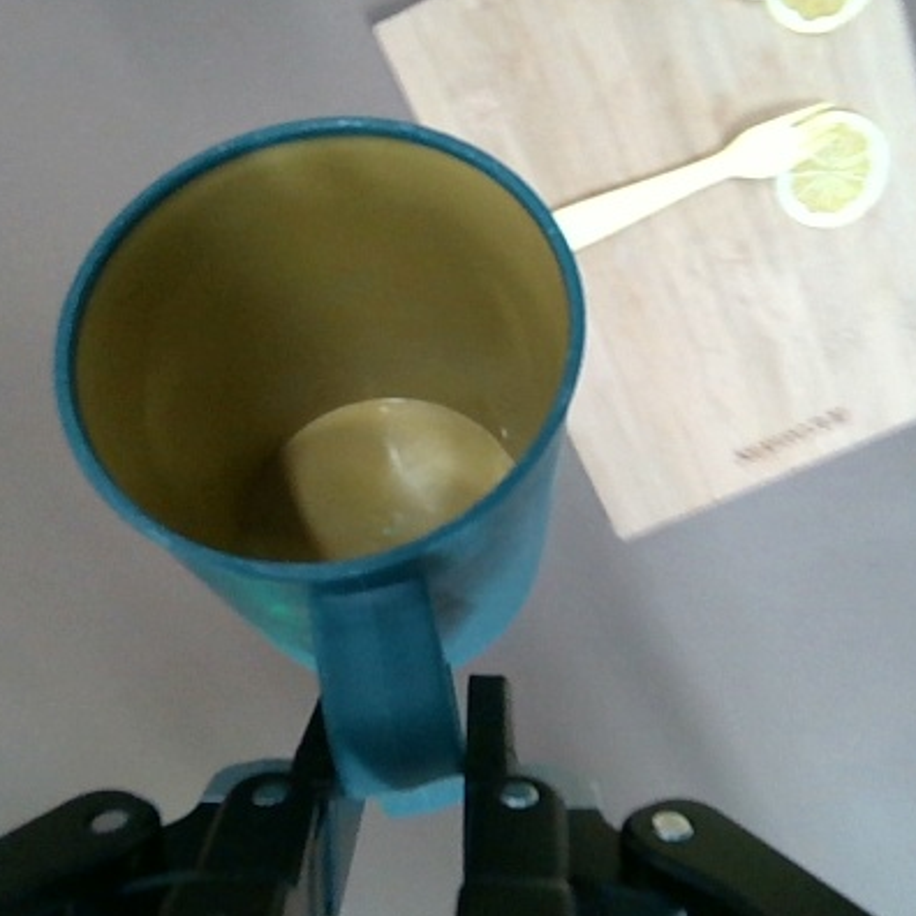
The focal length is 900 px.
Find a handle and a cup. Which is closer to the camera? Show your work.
Handle: at (389, 711), depth ≈ 12.1 cm
Cup: at (318, 355), depth ≈ 19.8 cm
Comparison: 12.1 < 19.8
Answer: handle
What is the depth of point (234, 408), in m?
0.190
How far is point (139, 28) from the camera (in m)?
0.442
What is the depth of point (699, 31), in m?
0.438
